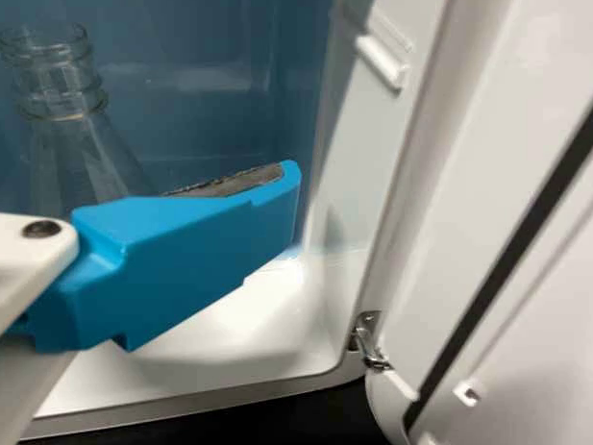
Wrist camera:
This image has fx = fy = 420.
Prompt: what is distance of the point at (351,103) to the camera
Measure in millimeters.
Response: About 174 mm.

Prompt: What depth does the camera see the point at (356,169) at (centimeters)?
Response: Close to 17.5 cm.

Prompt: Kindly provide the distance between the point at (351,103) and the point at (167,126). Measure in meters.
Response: About 0.214 m apart.

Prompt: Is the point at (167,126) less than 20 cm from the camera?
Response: no

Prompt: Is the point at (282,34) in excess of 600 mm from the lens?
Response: no

